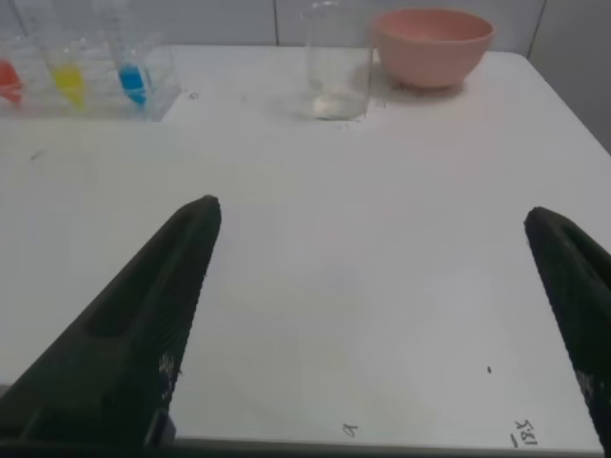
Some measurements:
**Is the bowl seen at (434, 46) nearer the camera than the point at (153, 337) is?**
No

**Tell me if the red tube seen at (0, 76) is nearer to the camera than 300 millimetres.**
No

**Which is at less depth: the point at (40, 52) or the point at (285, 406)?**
The point at (285, 406)

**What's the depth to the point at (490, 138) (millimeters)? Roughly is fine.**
About 429 millimetres

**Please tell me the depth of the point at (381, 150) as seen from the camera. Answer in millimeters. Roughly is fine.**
About 417 millimetres

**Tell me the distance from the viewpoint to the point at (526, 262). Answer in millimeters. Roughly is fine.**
About 292 millimetres

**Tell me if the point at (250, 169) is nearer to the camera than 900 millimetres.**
Yes

